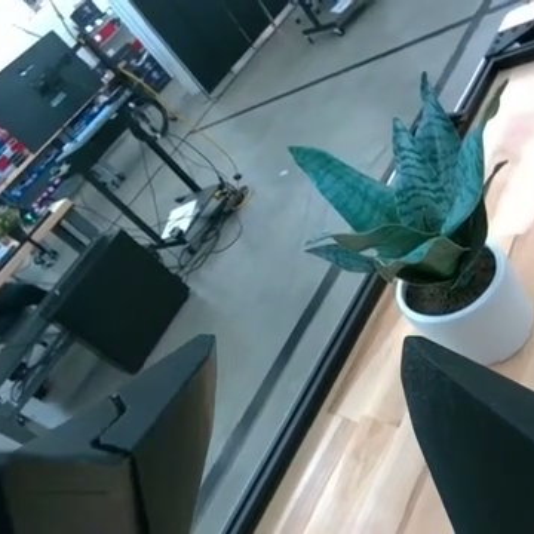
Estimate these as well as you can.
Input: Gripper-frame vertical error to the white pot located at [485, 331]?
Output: 125 mm down
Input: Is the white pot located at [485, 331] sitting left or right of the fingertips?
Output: right
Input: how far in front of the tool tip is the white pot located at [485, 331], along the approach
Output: 256 mm
